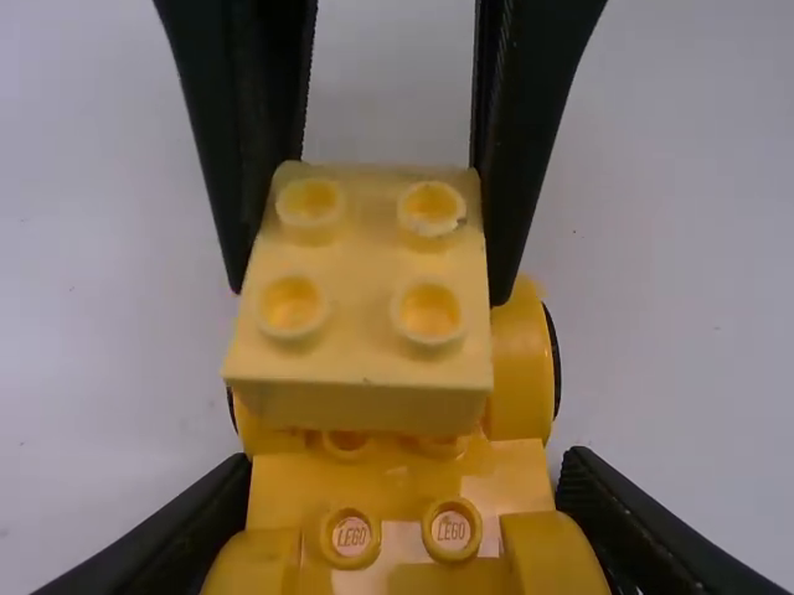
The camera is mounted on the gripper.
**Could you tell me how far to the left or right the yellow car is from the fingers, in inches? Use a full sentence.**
Measured left/right from the fingertips, the yellow car sits 0.7 inches to the right.

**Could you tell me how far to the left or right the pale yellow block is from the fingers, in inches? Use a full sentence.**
Measured left/right from the fingertips, the pale yellow block sits 0.3 inches to the left.

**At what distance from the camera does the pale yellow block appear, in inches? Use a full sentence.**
The camera sees the pale yellow block at a depth of 2.5 inches.

